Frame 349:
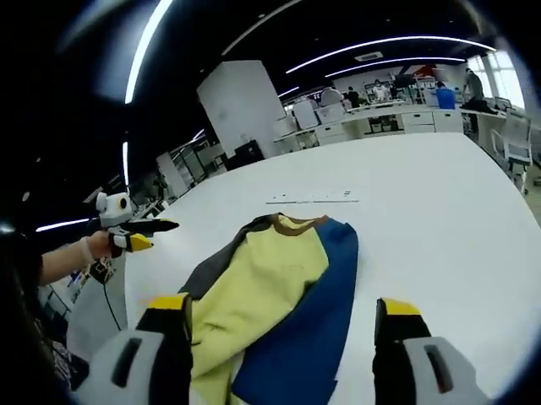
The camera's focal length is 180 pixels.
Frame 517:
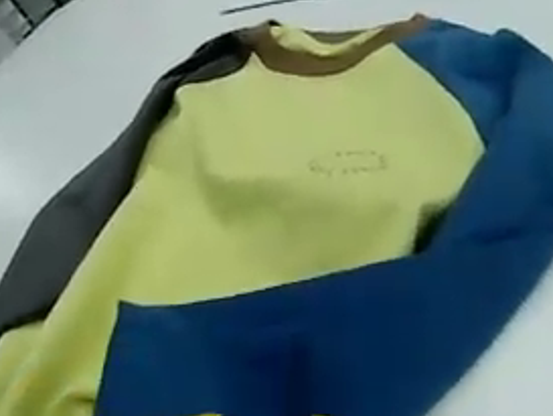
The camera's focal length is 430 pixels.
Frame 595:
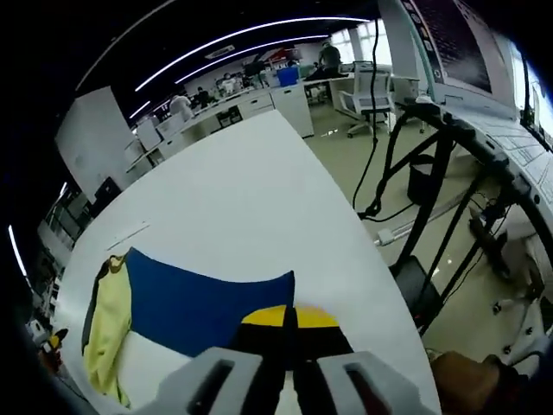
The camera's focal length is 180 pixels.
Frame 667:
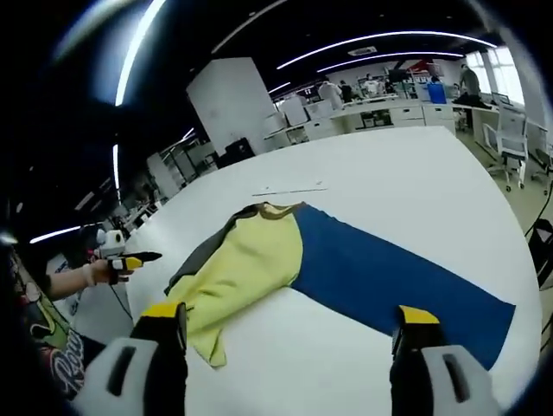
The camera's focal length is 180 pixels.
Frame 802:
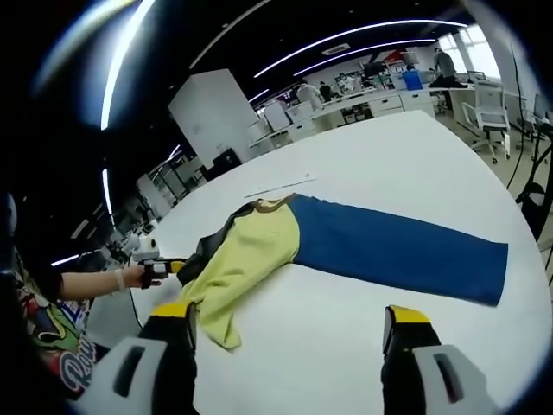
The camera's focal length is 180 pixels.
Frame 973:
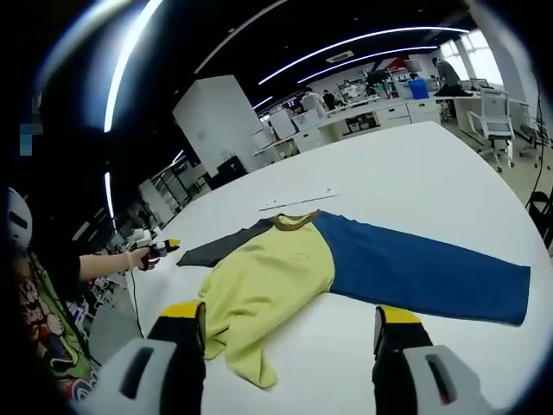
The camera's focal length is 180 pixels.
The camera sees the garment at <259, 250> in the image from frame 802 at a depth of 33.6cm.
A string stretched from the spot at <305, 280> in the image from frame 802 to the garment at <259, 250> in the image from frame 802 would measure 12.5cm.
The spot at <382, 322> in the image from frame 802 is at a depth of 14.4cm.
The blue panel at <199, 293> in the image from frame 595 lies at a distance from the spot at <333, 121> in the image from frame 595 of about 289.3cm.
